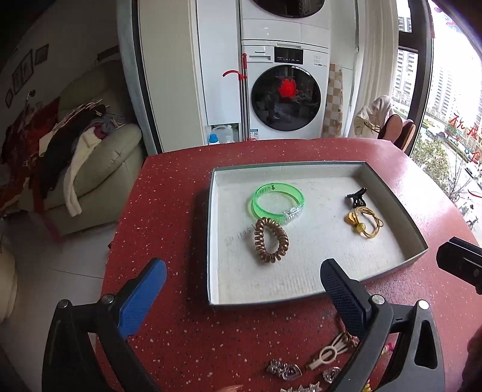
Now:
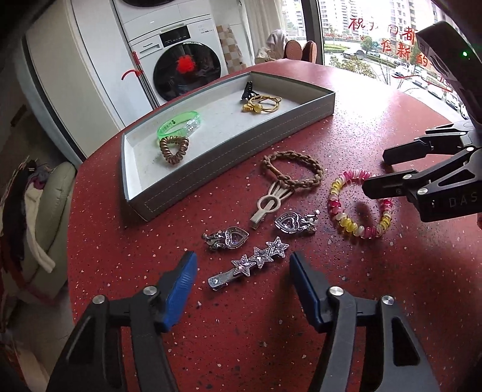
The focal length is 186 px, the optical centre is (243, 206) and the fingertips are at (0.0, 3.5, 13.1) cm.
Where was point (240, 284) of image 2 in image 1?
out of view
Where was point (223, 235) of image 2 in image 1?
[281, 366]
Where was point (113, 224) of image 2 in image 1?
[174, 283]
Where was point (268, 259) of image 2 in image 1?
out of view
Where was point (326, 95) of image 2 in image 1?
[423, 251]
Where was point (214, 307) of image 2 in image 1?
out of view
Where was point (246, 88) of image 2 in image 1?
[357, 189]
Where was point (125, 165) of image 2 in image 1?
[210, 236]
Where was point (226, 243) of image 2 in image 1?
[282, 373]
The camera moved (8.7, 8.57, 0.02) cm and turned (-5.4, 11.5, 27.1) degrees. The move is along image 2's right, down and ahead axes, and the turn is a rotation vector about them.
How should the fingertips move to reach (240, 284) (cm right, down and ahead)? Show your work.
In image 1: out of view, so can't triangulate
Depth by eye: about 12.4 cm
Right of the camera: about -0.2 cm
Down from the camera: about 5.5 cm
From the fingertips = (right, down, depth) - fingertips = (-0.2, 5.5, 12.4) - (0.0, 3.5, 13.1) = (-0.2, 2.0, -0.7) cm
Would the fingertips close on that exact spot? no
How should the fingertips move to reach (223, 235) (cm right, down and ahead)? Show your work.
In image 1: (281, 366)
Lens distortion: too large to triangulate
Depth by eye: about 14.1 cm
Right of the camera = (x - centre x) * depth / focal length = (223 - 243) * 14.1 / 186 = -1.5 cm
Down from the camera = (y - centre y) * depth / focal length = (235 - 206) * 14.1 / 186 = 2.2 cm
From the fingertips = (right, down, depth) - fingertips = (-1.5, 2.2, 14.1) - (0.0, 3.5, 13.1) = (-1.5, -1.3, 1.0) cm
Would the fingertips close on that exact spot? maybe
